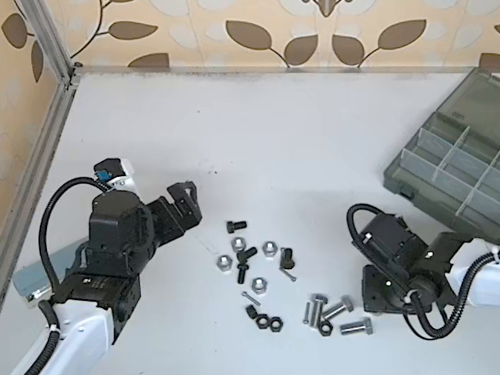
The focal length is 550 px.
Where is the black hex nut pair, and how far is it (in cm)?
(263, 321), 87.9 cm
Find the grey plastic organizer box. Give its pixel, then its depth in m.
(499, 160), 1.059 m
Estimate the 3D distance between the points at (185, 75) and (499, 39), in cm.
69.8
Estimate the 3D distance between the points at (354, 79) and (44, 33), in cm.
67.7
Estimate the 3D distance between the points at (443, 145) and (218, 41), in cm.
53.0
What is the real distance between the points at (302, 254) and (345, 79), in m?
0.434
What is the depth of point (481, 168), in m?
1.007
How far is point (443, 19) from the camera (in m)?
1.155
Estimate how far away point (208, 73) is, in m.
1.231
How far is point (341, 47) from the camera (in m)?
1.219
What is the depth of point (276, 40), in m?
1.204
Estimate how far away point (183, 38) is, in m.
1.201
